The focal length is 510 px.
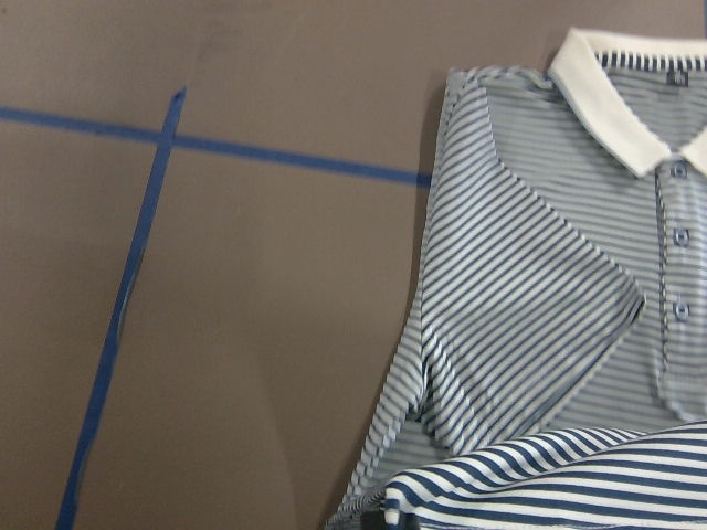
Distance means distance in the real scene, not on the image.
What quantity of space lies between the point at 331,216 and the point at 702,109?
290 millimetres

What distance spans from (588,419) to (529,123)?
0.685 ft

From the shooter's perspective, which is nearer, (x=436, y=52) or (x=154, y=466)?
(x=154, y=466)

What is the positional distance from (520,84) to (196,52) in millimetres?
241

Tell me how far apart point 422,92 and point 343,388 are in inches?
8.70

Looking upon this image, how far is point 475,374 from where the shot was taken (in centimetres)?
31.9

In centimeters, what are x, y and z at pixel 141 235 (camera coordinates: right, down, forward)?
(-13.8, -2.1, 33.3)

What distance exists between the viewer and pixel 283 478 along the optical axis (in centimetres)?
30.1

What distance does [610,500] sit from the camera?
19.6cm

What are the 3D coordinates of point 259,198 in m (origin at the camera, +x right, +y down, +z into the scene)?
(-0.064, -0.047, 0.347)

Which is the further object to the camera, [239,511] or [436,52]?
[436,52]

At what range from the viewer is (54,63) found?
36.2 centimetres

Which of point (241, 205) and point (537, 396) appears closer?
point (537, 396)

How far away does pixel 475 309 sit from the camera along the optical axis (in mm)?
330

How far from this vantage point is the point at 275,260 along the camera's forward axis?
0.336 meters

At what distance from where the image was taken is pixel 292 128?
36.3cm

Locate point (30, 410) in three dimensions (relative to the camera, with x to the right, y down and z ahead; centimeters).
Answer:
(-19.0, 8.4, 30.1)

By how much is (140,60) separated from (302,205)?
0.160 metres

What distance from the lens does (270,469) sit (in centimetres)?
30.2

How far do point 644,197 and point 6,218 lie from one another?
0.431 meters

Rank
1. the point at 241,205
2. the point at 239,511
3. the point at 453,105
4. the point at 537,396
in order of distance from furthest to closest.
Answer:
the point at 453,105 > the point at 241,205 > the point at 537,396 > the point at 239,511

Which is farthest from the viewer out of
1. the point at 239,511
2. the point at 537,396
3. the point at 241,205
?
the point at 241,205

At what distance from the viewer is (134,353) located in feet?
1.029
